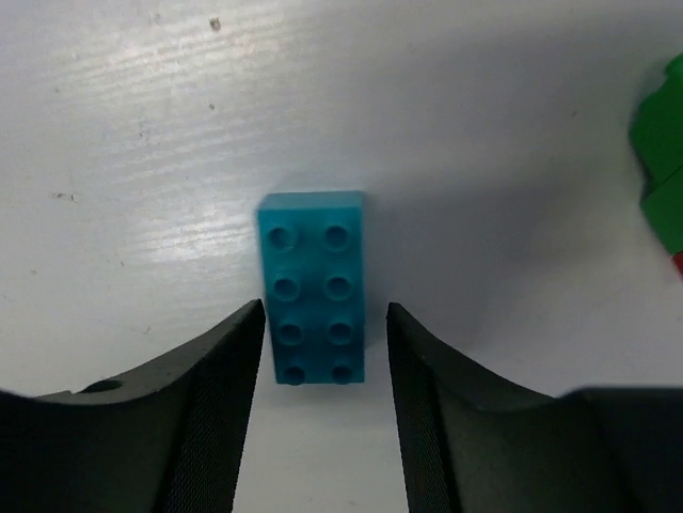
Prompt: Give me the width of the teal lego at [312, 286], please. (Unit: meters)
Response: 0.030 m or so.

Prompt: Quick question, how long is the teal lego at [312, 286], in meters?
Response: About 0.062 m.

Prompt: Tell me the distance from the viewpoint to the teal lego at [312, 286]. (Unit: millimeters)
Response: Depth: 124 mm.

